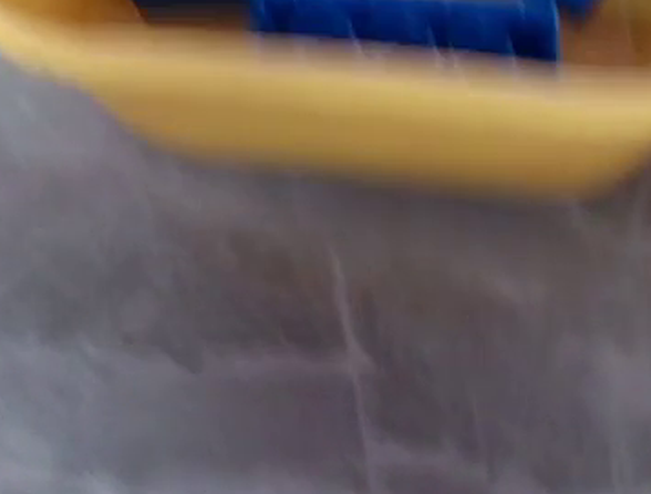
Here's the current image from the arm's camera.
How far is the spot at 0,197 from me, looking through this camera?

179 millimeters

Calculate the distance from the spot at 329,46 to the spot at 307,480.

90 millimeters

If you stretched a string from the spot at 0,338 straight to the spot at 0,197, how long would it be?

36 millimeters

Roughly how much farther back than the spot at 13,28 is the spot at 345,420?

42 millimeters

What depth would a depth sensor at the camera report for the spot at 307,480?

153 millimeters

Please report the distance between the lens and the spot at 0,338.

168 millimeters

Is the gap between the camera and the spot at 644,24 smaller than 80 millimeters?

no

